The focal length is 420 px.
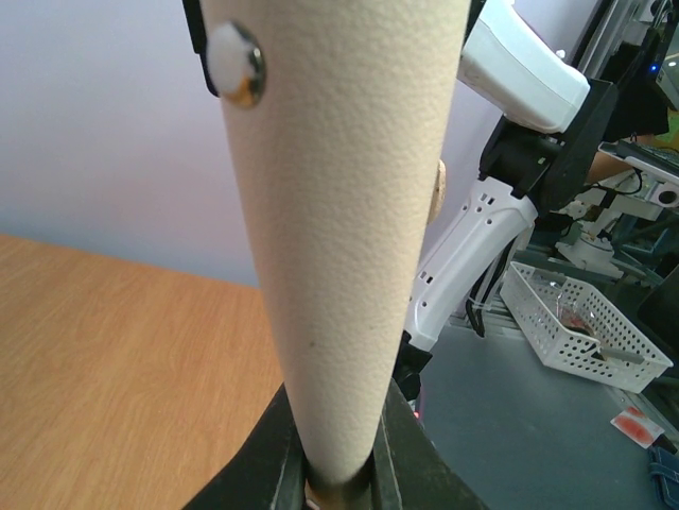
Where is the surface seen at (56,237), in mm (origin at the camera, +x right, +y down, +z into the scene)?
(-485, -25, 714)

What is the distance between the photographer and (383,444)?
0.064 m

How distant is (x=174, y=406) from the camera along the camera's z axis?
1.550 ft

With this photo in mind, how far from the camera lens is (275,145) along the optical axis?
38mm

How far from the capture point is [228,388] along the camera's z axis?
0.517 metres

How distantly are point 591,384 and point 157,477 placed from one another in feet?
2.325

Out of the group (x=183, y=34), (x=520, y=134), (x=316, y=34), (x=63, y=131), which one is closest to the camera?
(x=316, y=34)

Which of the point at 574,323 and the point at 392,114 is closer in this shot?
the point at 392,114

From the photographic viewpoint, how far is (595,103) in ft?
1.211

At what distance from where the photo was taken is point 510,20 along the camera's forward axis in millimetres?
295

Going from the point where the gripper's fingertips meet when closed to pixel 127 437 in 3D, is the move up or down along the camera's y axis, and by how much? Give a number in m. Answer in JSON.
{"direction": "down", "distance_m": 0.157}

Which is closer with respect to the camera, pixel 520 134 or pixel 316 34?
pixel 316 34

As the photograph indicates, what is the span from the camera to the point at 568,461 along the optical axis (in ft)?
1.808

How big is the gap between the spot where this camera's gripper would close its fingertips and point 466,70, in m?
0.289

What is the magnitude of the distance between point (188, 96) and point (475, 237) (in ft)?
1.564

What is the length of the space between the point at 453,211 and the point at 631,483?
0.462 meters

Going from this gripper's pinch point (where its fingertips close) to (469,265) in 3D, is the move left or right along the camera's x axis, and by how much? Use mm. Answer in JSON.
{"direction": "right", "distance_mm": 139}

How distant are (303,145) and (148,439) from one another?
48.2 cm

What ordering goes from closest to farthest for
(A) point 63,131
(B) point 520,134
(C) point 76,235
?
1. (B) point 520,134
2. (A) point 63,131
3. (C) point 76,235

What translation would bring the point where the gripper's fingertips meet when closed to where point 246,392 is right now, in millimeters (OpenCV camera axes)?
(-113, 142, 423)

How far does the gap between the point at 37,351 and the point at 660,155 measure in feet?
2.745

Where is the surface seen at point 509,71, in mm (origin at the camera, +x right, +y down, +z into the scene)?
(135, -140, 321)

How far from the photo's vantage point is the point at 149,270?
0.692m

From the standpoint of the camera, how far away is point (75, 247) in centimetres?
72.4

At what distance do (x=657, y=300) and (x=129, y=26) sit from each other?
2.153 metres

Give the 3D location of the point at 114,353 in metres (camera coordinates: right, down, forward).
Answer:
(-0.278, 0.127, 0.517)

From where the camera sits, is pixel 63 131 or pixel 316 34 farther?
pixel 63 131
